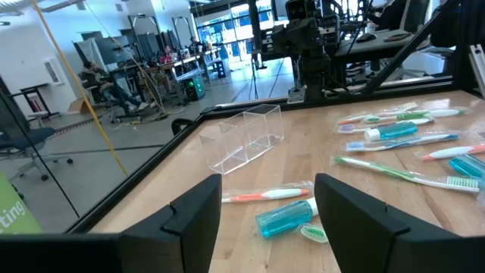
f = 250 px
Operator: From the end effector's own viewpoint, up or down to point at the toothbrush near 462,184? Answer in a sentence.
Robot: In the camera picture, the jaws need to travel toward the toothbrush near 462,184 by going down.
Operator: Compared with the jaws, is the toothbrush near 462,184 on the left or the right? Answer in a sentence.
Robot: Compared with the jaws, the toothbrush near 462,184 is off to the right.
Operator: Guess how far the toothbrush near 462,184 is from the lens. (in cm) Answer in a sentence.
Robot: The range from the camera to the toothbrush near 462,184 is 30.4 cm.
